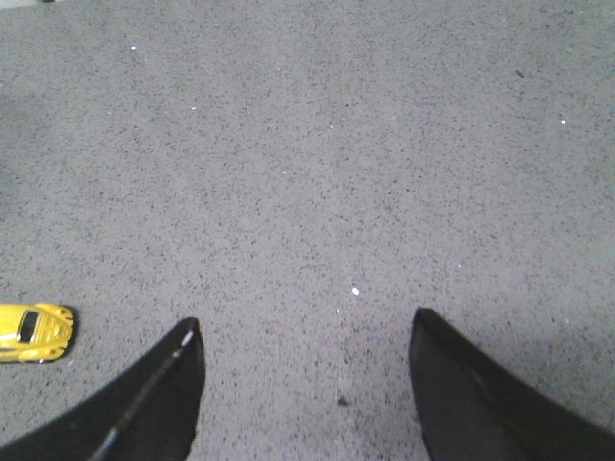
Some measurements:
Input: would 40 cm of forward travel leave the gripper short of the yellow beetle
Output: no
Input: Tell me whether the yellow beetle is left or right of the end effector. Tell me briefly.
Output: Left, I think.
